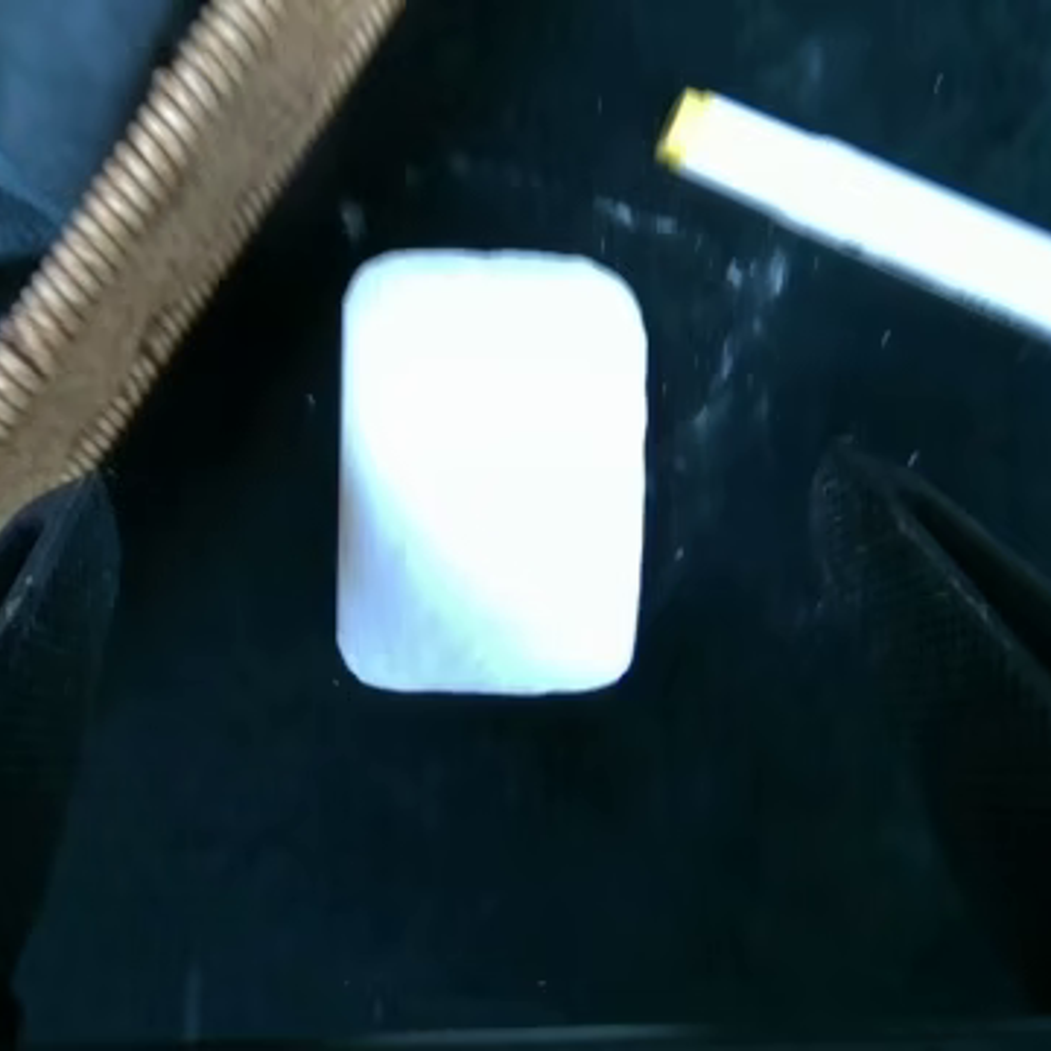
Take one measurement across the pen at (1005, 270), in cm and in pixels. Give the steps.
Actual size ≈ 2.0 cm
Opposite edges: (987, 313), (1026, 222)
Apparent size = √((1026 − 987)² + (313 − 222)²) = 99 px
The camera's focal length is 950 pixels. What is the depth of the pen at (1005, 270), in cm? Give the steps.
Distance = focal length × actual size ÷ apparent size = 950 × 2.0 ÷ 99 = 19.2 cm
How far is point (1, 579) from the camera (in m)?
0.10
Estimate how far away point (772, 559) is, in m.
0.20
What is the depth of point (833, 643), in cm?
20.6
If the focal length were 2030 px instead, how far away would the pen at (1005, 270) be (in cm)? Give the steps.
Distance = focal length × actual size ÷ apparent size = 2030 × 2.0 ÷ 99 = 41.0 cm
